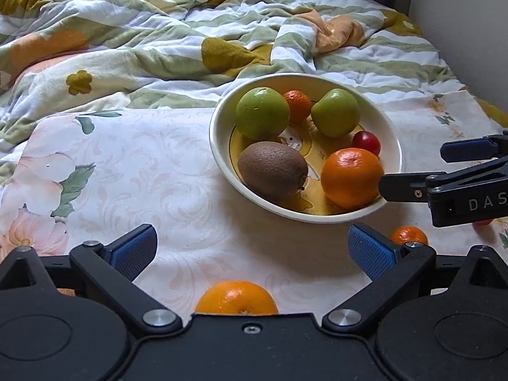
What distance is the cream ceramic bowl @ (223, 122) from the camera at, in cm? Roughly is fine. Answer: ~31 cm
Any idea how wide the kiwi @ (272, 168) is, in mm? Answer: ~59 mm
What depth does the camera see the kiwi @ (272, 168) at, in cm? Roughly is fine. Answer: ~25 cm
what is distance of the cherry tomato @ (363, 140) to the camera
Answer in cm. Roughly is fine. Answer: ~31 cm
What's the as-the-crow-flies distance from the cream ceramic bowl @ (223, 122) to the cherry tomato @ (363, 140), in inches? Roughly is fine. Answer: ~6 in
